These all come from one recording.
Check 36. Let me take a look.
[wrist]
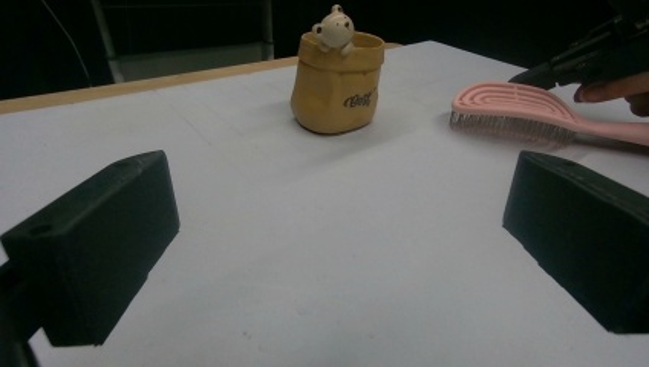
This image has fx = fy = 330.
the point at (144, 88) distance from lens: 42.4 cm.
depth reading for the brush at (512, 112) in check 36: 30.9 cm.
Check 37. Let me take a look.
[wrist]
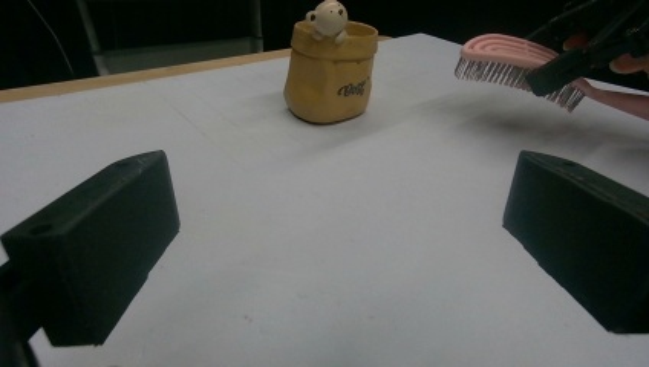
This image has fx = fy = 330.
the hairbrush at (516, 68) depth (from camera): 29.4 cm.
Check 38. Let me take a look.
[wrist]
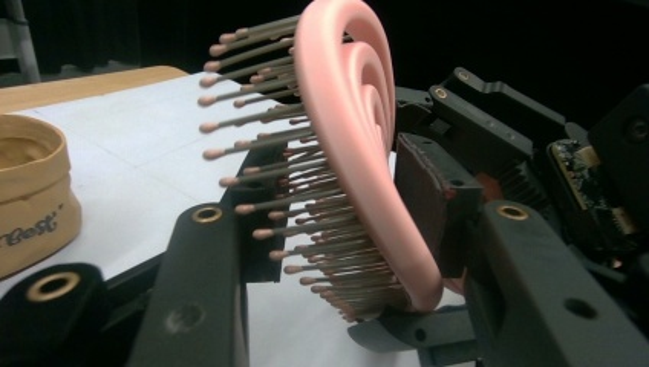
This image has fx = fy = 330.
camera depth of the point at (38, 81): 142.5 cm.
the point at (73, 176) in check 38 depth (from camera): 29.4 cm.
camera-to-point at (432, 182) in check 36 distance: 26.0 cm.
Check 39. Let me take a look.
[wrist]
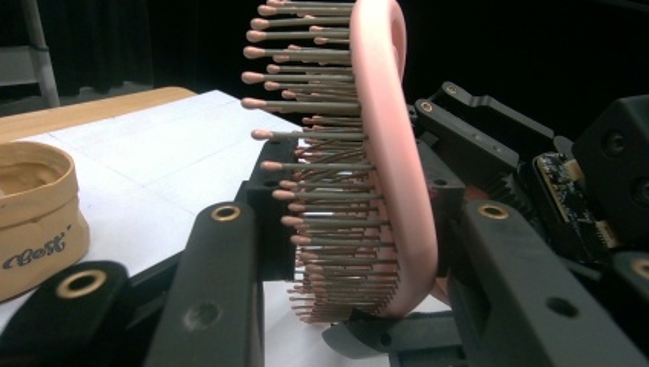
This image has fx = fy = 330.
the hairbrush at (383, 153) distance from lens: 7.0 cm.
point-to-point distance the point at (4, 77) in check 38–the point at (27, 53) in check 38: 44.8 cm.
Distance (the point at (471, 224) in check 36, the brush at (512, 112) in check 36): 14.9 cm.
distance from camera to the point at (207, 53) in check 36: 165.1 cm.
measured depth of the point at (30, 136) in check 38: 22.3 cm.
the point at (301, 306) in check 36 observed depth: 16.4 cm.
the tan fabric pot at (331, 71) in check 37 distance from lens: 28.1 cm.
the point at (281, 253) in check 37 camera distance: 18.2 cm.
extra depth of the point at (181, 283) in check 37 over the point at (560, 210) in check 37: 9.0 cm.
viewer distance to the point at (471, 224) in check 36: 22.2 cm.
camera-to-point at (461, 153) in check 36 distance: 30.2 cm.
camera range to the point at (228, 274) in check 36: 17.7 cm.
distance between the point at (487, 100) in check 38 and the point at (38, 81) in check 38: 187.5 cm.
